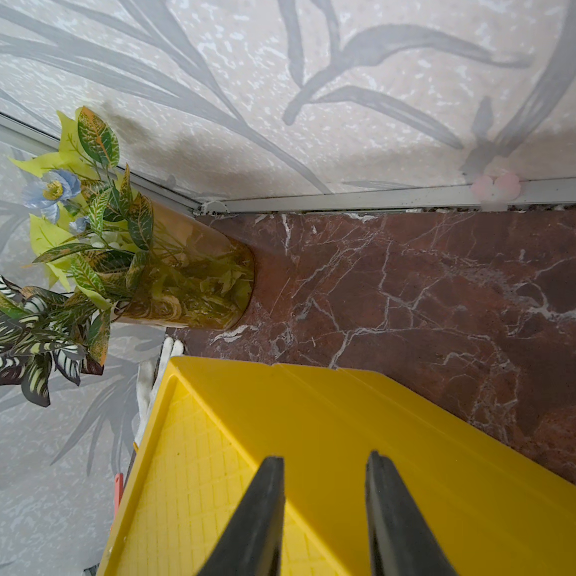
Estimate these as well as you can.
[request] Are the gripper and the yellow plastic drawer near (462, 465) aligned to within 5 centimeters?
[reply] nope
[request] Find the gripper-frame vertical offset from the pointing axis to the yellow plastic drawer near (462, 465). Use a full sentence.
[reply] For the arm to point straight at the yellow plastic drawer near (462, 465), its up/down shift in the tool frame is 8.6 centimeters down.
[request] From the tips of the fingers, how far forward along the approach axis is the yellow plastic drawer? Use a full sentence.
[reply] To be level with the yellow plastic drawer, the gripper must still advance 6.5 centimeters.
